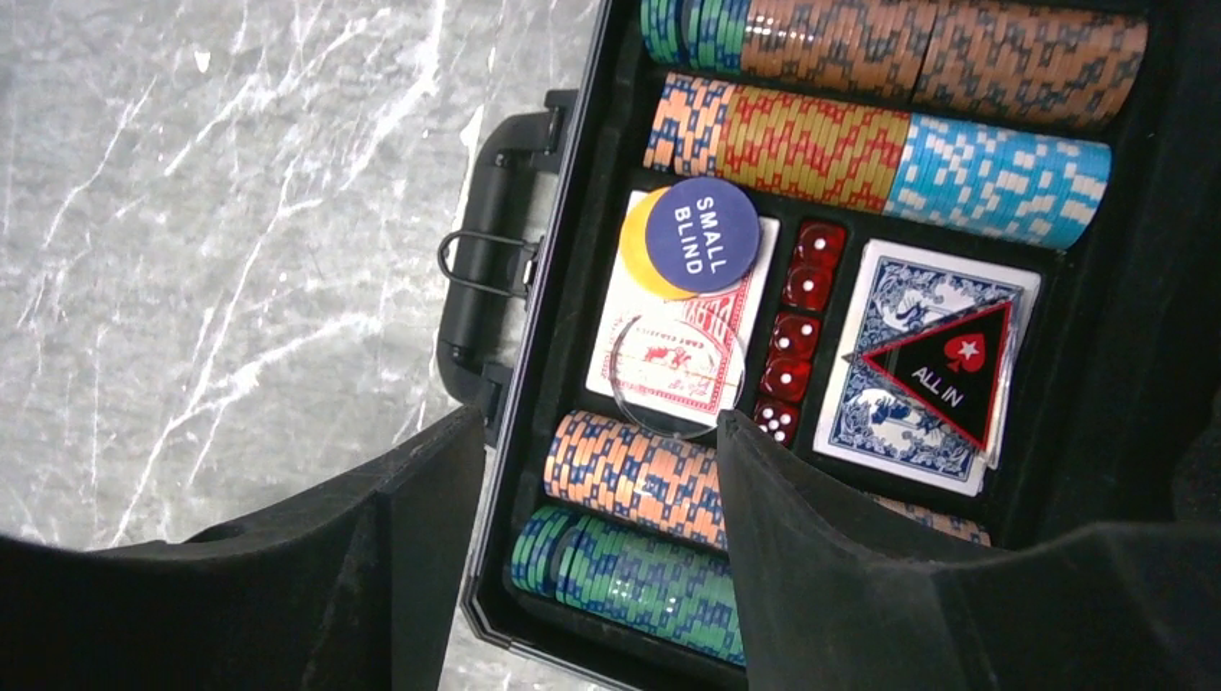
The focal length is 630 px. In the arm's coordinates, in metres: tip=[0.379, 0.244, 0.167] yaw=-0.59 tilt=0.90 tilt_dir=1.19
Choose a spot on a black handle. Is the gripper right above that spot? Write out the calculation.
Black handle: at (519, 151)
Where the gripper would land: (683, 388)
Offset right in the picture ~ -0.074 m
Offset up in the picture ~ 0.107 m
Picture right, in the arm's axes = (cos(yaw), sin(yaw)) = (cos(-0.59), sin(-0.59)) = (0.831, -0.556)
Picture up, in the arm's axes = (-sin(yaw), cos(yaw)) = (0.556, 0.831)
Move = offset right * picture right + offset up * picture up = -0.074 * (0.831, -0.556) + 0.107 * (0.556, 0.831) = (-0.002, 0.130) m
New position = tip + move = (0.379, 0.244) + (-0.002, 0.130) = (0.377, 0.374) m
Length of the move = sqrt((-0.002)**2 + 0.130**2) = 0.130 m
Lined up (within 0.02 m)? 0.130 >= 0.02, so no
